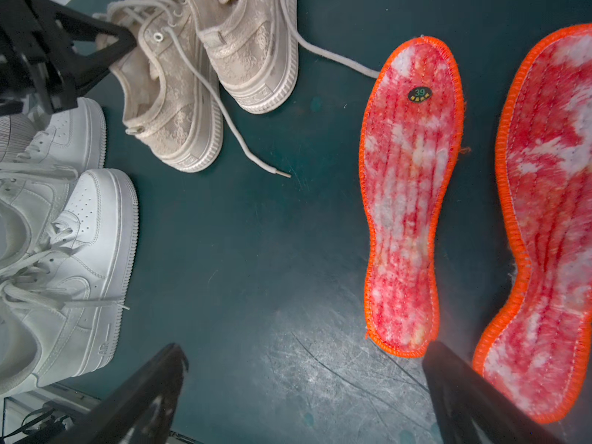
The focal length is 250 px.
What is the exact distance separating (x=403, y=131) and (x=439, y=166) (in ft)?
0.129

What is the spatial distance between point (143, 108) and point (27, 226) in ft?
0.810

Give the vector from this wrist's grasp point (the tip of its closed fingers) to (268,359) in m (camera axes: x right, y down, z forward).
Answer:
(-0.028, 0.084, 0.165)

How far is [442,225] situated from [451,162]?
0.151 feet

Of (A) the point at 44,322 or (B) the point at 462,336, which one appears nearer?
(B) the point at 462,336

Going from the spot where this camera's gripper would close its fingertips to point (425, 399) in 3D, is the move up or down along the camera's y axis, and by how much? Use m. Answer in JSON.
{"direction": "down", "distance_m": 0.080}

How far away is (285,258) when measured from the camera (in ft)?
0.850

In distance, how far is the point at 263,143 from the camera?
28.0 centimetres

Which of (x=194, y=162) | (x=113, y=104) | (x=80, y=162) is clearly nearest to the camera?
(x=194, y=162)

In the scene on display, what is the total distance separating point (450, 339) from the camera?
0.632ft

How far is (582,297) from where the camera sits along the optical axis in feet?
0.516

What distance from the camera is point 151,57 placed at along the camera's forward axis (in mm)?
250

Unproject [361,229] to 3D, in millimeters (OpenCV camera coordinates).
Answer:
(60, 6, 228)

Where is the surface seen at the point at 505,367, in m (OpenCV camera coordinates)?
(0.143, 0.093, 0.172)

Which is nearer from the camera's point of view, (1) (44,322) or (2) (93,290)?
(1) (44,322)

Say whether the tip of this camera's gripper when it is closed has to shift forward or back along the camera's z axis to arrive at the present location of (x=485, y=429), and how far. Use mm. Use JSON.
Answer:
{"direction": "back", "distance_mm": 23}

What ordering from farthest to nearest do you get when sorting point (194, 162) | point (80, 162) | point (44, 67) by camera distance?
point (80, 162) → point (194, 162) → point (44, 67)

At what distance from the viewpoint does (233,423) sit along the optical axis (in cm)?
27.5

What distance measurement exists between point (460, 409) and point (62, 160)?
0.525m

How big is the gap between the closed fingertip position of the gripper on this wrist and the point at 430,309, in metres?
0.144

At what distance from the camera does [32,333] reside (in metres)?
0.295

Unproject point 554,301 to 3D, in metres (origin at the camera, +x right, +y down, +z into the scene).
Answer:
(0.167, 0.048, 0.162)

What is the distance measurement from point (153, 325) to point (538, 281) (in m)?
0.410

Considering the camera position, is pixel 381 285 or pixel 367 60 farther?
pixel 367 60

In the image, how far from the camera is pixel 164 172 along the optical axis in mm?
353

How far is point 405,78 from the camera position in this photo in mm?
211

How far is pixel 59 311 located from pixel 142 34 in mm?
323
